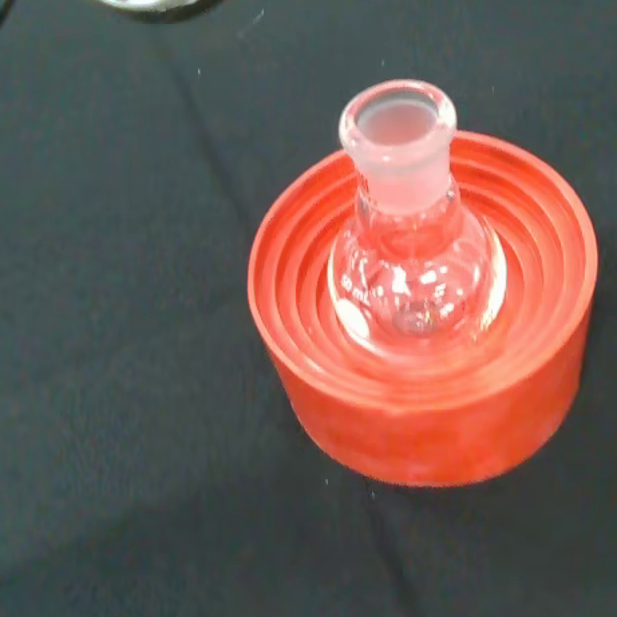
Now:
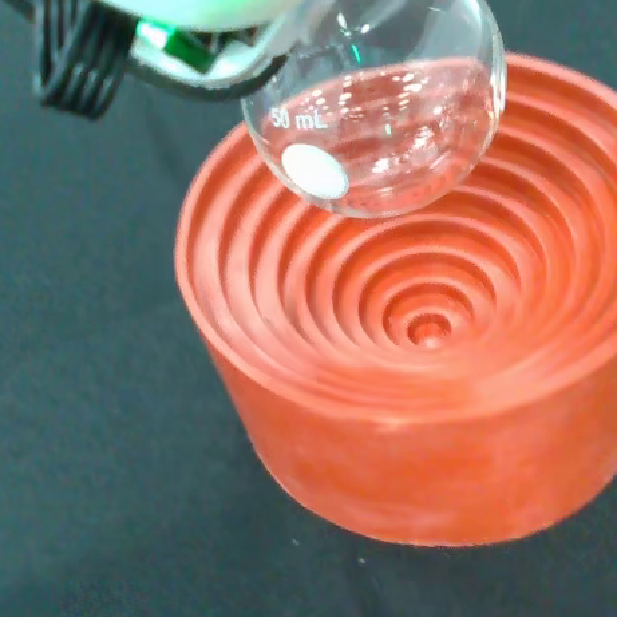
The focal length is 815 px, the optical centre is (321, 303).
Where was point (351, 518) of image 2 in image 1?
[366, 467]
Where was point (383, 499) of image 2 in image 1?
[388, 456]
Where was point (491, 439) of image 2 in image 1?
[458, 421]
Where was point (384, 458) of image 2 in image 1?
[389, 431]
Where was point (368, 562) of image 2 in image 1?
[377, 496]
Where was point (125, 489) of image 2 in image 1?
[204, 443]
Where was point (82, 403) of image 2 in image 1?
[168, 379]
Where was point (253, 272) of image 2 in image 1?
[298, 296]
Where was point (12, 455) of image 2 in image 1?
[121, 417]
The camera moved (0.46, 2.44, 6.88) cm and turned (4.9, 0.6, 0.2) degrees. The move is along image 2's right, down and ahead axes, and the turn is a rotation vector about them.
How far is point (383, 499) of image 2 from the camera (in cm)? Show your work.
Match in image 1: (388, 456)
Lens distortion: small
With the camera's turn undone = (388, 456) rotated by (-4.9, -0.6, -0.2) degrees = (381, 529)
Shift in y = 529 − 499 = 30 px
Pixels from centre = 529 − 303 = 226 px
Depth = (focal length × move down − pixels from centre × move ahead) / shift = (815 × 2.44 − 226 × 6.88) / 30 = (1988.6 − 1554.88) / 30 = 433.72 / 30 = 14.5 cm
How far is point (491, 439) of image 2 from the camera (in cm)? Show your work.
Match in image 1: (458, 421)
Lens distortion: small
With the camera's turn undone = (458, 421) rotated by (-4.9, -0.6, -0.2) degrees = (452, 492)
Shift in y = 492 − 439 = 53 px
Pixels from centre = 492 − 303 = 189 px
Depth = (focal length × move down − pixels from centre × move ahead) / shift = (815 × 2.44 − 189 × 6.88) / 53 = (1988.6 − 1300.32) / 53 = 688.28 / 53 = 13.0 cm
